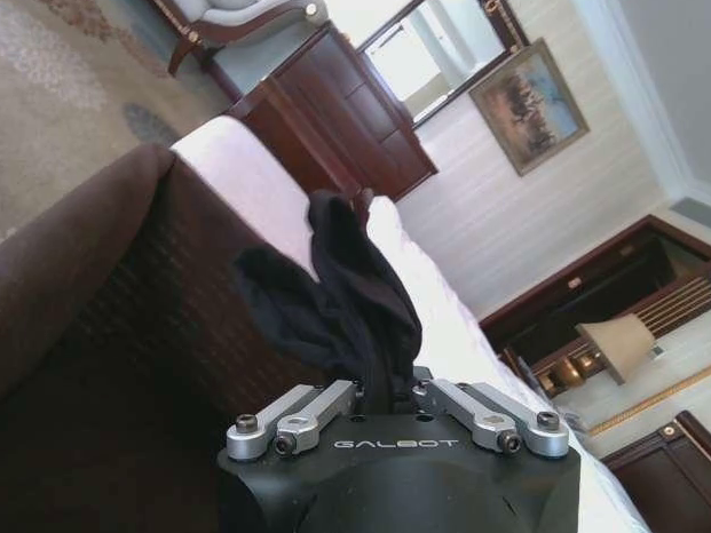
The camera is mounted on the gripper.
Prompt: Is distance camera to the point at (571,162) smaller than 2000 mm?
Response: Nope

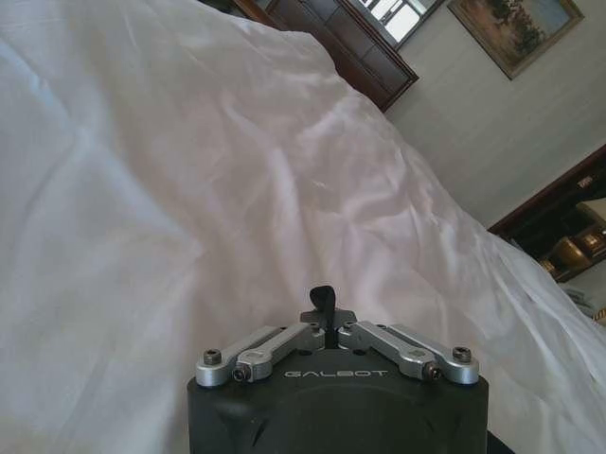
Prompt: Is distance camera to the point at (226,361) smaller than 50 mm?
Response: Nope

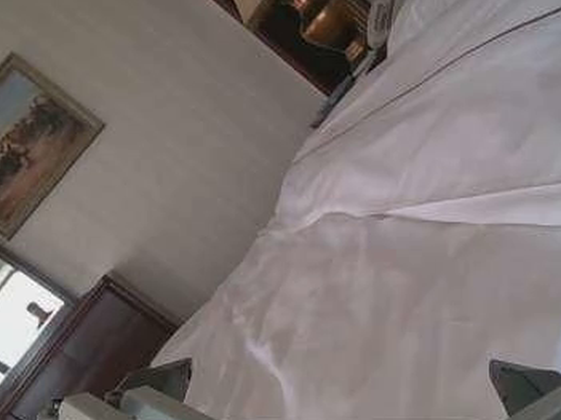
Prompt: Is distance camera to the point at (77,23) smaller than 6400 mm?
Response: Yep

